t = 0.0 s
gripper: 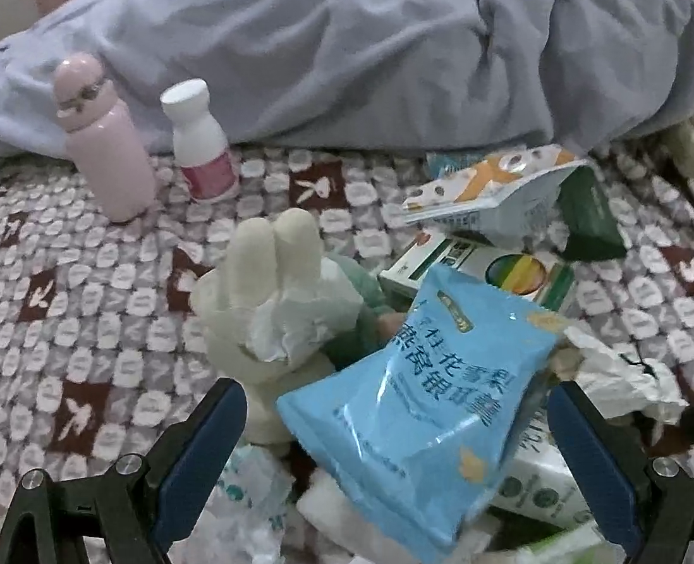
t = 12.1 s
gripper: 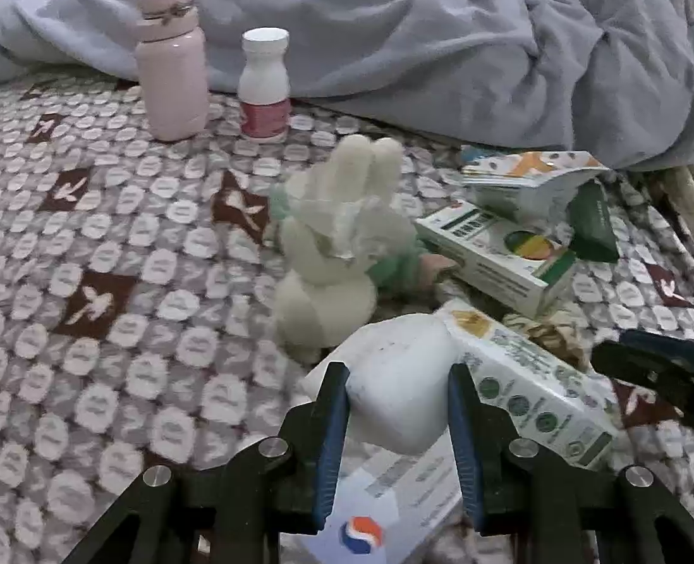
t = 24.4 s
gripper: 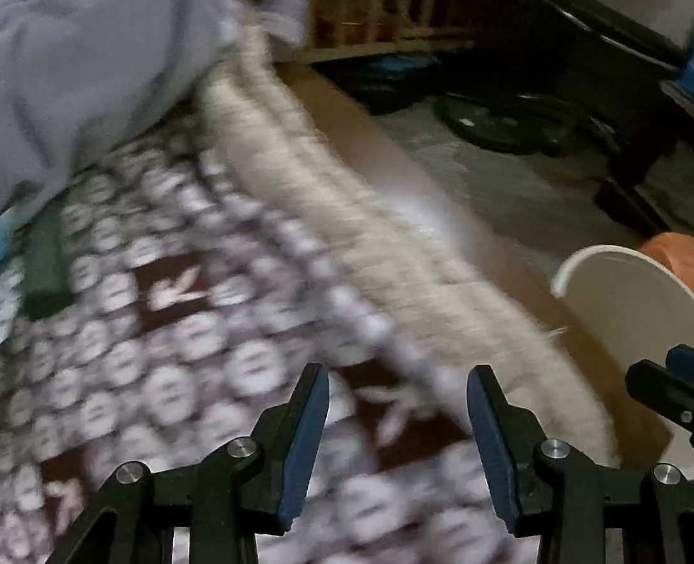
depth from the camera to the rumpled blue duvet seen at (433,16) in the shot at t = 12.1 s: 27 centimeters
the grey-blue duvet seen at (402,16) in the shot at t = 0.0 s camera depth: 24 centimeters
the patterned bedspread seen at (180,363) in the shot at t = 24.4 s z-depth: 19 centimeters
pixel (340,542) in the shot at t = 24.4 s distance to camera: 13 centimeters
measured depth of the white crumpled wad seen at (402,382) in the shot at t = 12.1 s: 11 centimeters
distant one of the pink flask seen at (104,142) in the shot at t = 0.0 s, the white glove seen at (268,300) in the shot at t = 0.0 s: the pink flask
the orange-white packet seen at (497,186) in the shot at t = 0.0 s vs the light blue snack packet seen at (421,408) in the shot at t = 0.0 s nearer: the light blue snack packet
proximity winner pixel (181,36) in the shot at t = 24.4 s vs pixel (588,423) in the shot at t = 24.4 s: pixel (588,423) in the shot at t = 24.4 s
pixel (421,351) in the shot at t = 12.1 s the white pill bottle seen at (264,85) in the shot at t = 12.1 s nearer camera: pixel (421,351) in the shot at t = 12.1 s
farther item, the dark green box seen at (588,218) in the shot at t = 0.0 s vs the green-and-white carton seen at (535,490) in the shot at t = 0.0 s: the dark green box
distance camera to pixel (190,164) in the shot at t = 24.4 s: 26 centimeters
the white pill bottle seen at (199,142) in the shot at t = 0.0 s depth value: 29 centimeters
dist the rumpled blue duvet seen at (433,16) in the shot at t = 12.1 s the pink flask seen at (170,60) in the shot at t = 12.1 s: 23 centimeters
